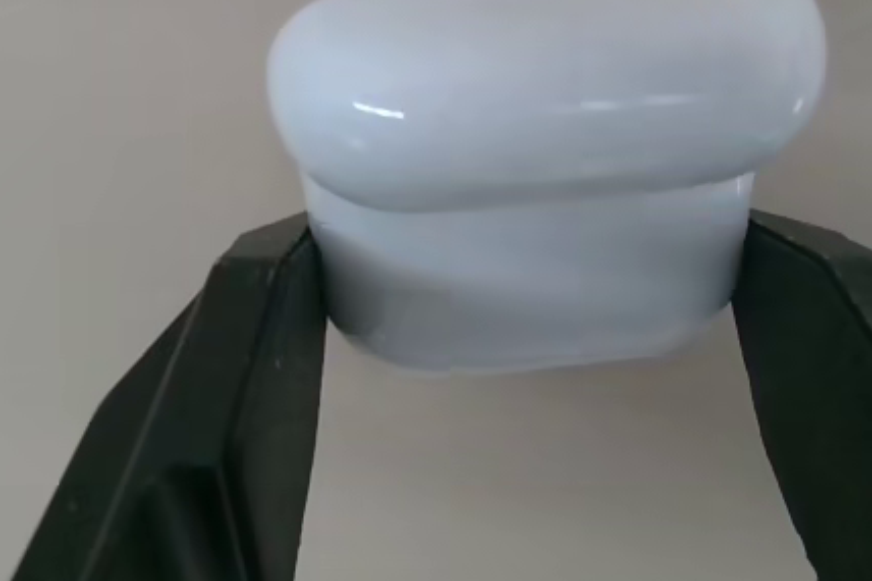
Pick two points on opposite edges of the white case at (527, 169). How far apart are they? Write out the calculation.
True span ≈ 4.6 cm
Edges: (304, 189), (783, 148)
Apparent span = √((783 - 304)² + (189 - 148)²) = 481 px
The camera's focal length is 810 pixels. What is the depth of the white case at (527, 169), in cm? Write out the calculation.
Depth = focal length · true span / apparent span = 810 · 4.6 / 481 = 7.7 cm
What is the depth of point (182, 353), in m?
0.069
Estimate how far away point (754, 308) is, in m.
0.086
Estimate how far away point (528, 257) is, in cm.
8.4
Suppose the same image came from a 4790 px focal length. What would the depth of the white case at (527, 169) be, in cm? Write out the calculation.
Depth = focal length · true span / apparent span = 4790 · 4.6 / 481 = 45.8 cm
